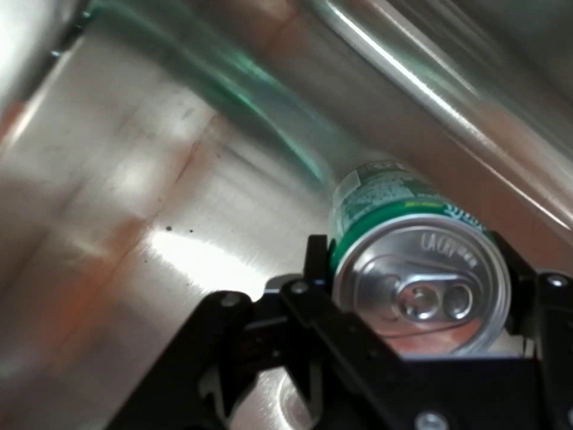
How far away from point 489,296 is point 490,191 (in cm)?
9.1

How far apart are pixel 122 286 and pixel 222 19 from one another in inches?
5.41

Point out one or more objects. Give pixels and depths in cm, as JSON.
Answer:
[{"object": "silver lid", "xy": [376, 299], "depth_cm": 13.4}]

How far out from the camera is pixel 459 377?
88 mm

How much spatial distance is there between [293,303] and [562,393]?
2.53 inches

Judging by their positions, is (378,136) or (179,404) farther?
(378,136)

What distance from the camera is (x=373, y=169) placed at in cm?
19.3

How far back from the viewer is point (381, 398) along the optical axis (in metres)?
0.074

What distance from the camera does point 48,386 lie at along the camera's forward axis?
9.65 inches

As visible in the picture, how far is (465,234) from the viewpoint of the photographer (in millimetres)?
128

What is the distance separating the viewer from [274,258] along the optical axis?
8.77 inches

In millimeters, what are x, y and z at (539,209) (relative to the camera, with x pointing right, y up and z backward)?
(124, 2, -204)

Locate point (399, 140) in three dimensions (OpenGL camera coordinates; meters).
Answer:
(0.053, 0.035, -0.202)

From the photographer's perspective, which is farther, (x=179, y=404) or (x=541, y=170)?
(x=541, y=170)

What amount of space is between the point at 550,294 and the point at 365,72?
12.4 cm

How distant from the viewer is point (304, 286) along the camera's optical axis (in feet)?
0.404

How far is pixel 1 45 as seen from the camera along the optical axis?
0.377 ft

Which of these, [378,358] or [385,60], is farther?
[385,60]
